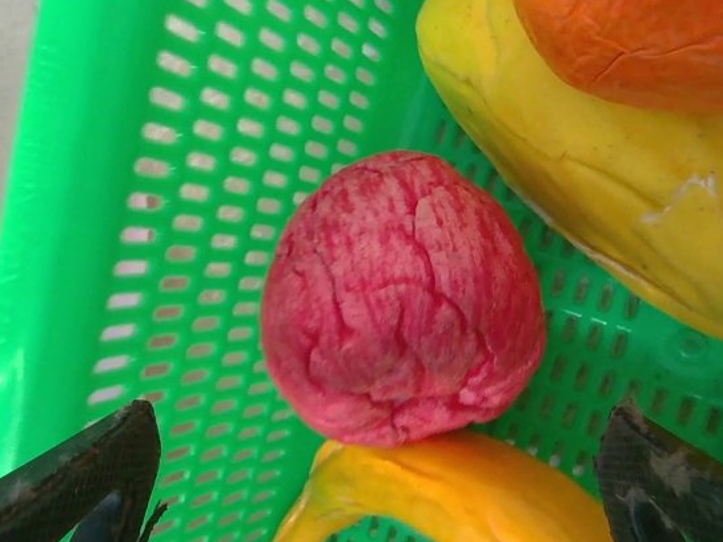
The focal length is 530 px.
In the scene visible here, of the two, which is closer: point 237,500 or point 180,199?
point 180,199

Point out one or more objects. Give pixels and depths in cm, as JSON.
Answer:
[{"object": "round pink-red fruit", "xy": [404, 298], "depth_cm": 9.9}]

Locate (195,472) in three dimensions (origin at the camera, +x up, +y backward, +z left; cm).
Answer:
(-5.5, -14.5, 4.5)

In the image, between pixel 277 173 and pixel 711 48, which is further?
pixel 277 173

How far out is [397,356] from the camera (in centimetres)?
10.2

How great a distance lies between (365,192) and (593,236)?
53mm

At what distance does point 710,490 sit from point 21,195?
0.396 ft

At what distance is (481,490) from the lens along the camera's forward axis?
0.399 ft

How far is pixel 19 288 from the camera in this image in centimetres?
10.2

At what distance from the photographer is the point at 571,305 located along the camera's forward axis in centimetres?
14.6

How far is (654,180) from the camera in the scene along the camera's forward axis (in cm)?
9.8

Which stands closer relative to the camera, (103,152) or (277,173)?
(103,152)

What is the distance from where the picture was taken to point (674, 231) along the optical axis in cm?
9.6

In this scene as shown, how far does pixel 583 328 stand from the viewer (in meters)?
0.145

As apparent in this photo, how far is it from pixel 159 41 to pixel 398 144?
0.082 metres

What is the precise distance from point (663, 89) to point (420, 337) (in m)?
0.058

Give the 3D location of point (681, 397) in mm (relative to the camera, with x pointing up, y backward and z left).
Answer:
(-33, -135, -84)

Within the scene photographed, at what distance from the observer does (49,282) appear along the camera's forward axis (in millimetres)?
103
